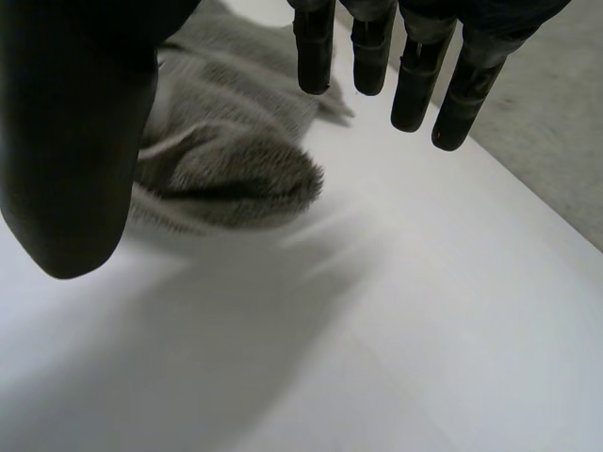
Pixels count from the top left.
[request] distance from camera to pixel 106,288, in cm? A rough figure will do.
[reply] Approximately 16cm.
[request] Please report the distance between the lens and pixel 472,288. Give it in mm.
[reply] Approximately 296mm.
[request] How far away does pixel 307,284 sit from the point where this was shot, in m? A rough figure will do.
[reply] Approximately 0.21m.
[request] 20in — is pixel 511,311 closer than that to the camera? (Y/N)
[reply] Y.
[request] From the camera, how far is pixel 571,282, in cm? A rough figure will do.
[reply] Approximately 43cm.
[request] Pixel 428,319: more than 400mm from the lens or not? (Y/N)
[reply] N.
